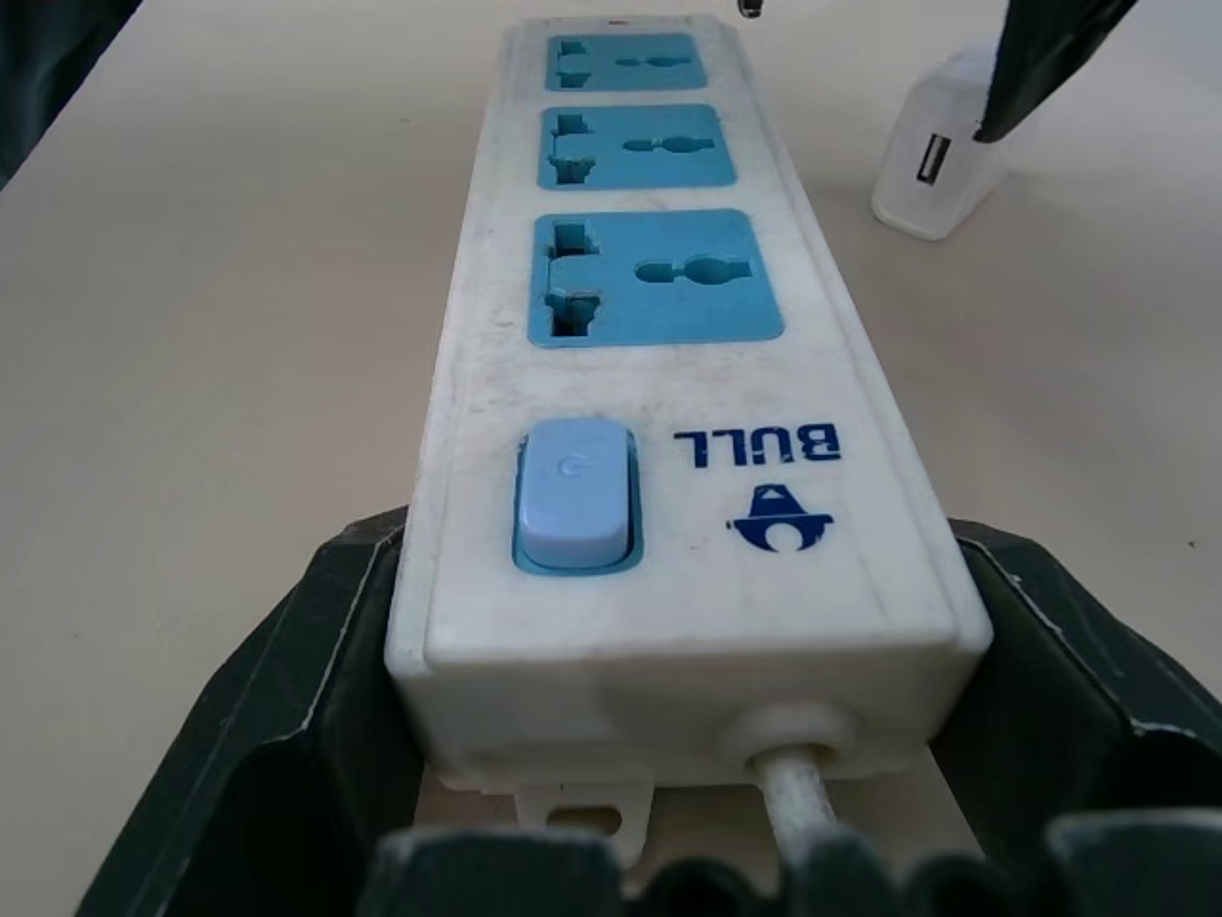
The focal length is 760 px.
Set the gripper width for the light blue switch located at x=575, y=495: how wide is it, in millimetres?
11 millimetres.
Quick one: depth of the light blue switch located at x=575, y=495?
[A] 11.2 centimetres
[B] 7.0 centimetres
B
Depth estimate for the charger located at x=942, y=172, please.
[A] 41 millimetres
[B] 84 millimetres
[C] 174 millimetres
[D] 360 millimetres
C
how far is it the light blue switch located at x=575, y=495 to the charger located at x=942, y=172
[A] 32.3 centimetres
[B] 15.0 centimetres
B
